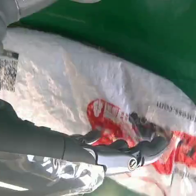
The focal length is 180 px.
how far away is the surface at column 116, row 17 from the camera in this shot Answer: 0.153 m
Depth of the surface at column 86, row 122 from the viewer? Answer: 0.172 m
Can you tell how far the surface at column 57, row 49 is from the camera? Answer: 0.165 m
